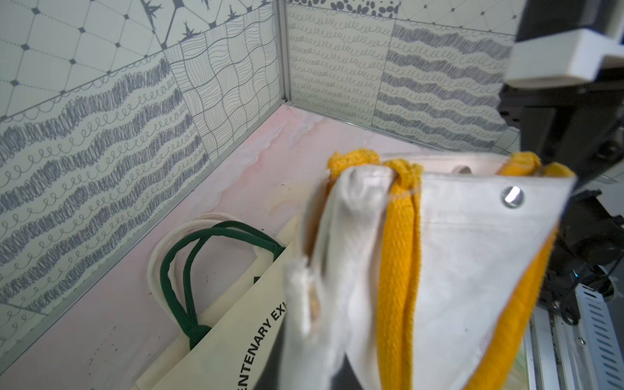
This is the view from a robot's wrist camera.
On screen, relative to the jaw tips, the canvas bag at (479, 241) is higher.
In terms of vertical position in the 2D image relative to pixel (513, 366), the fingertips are further up.
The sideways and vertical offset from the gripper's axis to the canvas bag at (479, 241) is 76 millimetres right and 25 millimetres up.
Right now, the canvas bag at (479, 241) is 82 millimetres from the gripper tips.
